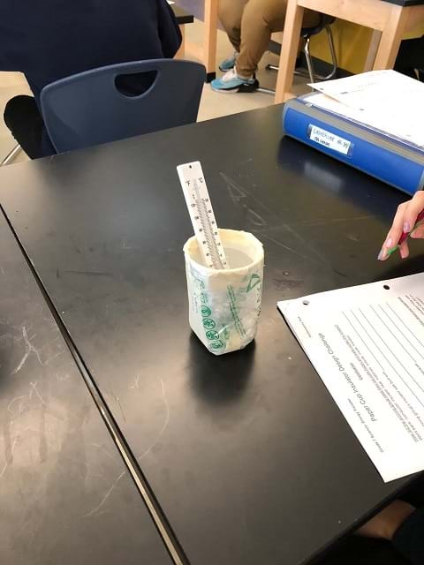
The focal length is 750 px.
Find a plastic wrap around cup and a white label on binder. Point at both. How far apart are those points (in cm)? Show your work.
Plastic wrap around cup: pixel (225, 292), depth ≈ 74.4 cm
White label on binder: pixel (329, 139), depth ≈ 108.3 cm
Offset in the image plane ≈ 26.5 cm
Depth offset = 108.3 - 74.4 = 33.9 cm
Straight-line distance = sqrt(offset in the image plane^2 + depth offset^2) = sqrt(26.5^2 + 33.9^2) = 43.0 cm
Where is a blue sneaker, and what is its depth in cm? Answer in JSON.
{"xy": [234, 83], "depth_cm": 293.2}
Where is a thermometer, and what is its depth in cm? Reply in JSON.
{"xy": [202, 215], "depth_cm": 76.0}
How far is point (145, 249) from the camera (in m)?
0.910
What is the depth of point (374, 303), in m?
0.846
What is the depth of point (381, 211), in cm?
100.4
